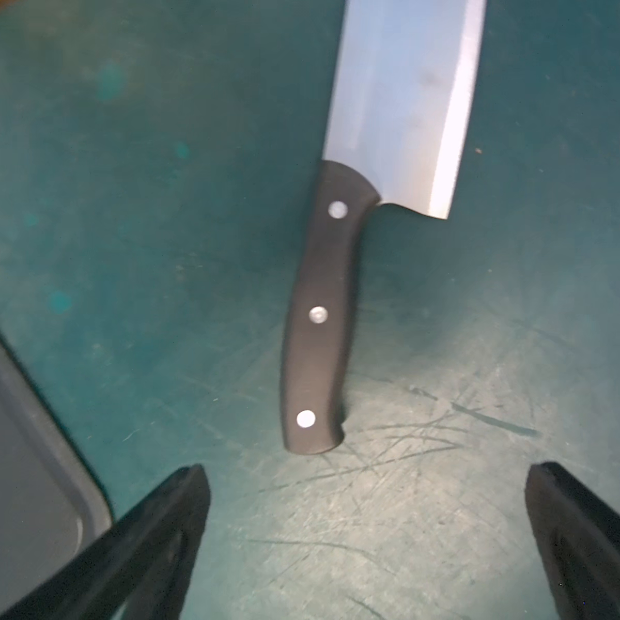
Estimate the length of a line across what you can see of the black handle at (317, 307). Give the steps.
True size ≈ 3.2 cm
Opposite edges: (290, 304), (353, 313)
Apparent size = sqrt((353 - 290)^2 + (313 - 304)^2) = 64 px
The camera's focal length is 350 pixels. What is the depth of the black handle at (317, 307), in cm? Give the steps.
Distance from the camera = focal length * true size / apparent size = 350 * 3.2 / 64 = 17.5 cm
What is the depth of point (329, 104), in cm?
18.0
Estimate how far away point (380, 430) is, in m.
0.184
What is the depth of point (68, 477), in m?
0.204
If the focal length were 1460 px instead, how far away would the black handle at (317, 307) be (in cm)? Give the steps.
Distance from the camera = focal length * true size / apparent size = 1460 * 3.2 / 64 = 73.0 cm
